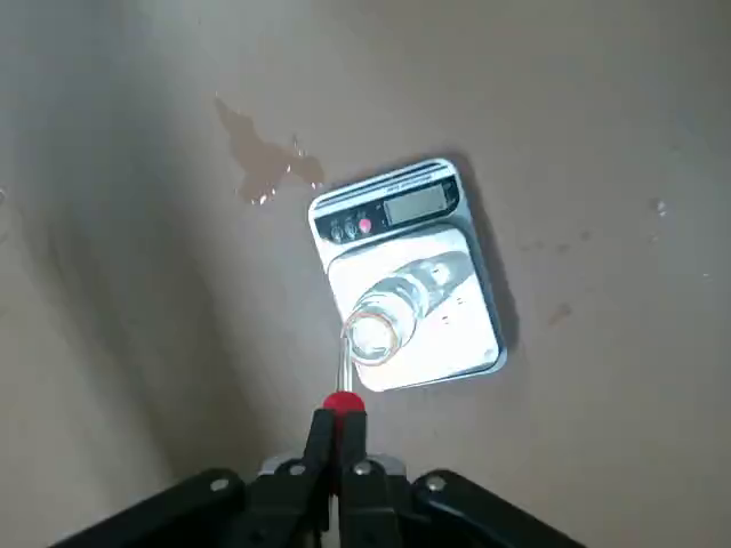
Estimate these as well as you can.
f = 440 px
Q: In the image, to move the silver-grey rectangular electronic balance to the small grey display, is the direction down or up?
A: up
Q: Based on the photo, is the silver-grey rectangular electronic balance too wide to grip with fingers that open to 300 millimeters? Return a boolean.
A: false
